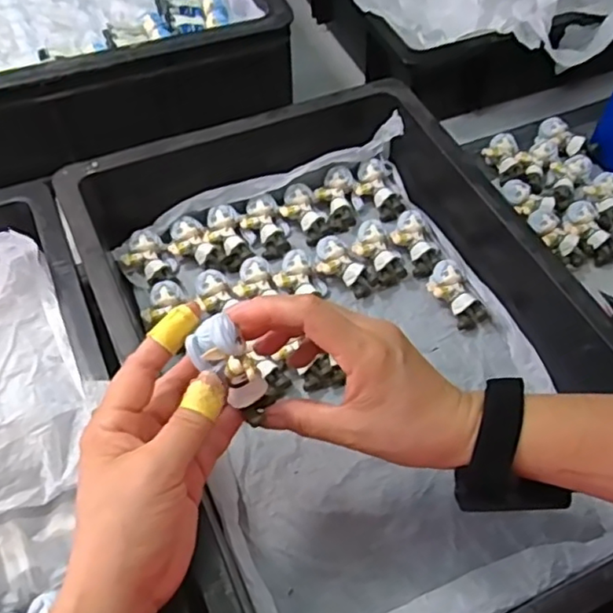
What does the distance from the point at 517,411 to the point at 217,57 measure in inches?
17.18

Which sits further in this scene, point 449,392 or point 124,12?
point 124,12

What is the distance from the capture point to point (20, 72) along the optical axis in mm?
524

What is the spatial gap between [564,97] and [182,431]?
635mm

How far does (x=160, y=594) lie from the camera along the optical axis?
26.8 centimetres

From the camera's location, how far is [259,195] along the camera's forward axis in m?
0.57

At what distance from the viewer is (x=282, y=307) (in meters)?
0.31

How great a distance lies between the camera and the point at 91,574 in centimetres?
25.0

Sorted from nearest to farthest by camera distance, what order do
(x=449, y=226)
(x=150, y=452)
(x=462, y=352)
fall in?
(x=150, y=452), (x=462, y=352), (x=449, y=226)

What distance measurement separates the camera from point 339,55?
29.90 inches

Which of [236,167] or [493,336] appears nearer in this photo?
[493,336]

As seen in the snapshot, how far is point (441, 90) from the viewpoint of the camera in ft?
2.15

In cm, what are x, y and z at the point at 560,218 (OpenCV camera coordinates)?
(24.4, -8.2, 57.3)

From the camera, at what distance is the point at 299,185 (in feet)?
1.92

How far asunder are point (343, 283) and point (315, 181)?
0.372 ft

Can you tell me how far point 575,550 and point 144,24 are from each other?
0.62m

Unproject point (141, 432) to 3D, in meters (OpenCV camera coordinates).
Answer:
(-0.081, 0.064, 0.302)

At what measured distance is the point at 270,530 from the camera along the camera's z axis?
0.41 metres

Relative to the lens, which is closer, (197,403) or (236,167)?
(197,403)

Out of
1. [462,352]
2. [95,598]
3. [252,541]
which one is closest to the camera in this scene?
[95,598]

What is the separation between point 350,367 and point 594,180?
42.1cm

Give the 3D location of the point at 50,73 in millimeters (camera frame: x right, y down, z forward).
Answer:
(-205, -185, 528)

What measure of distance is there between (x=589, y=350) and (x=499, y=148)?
0.938ft
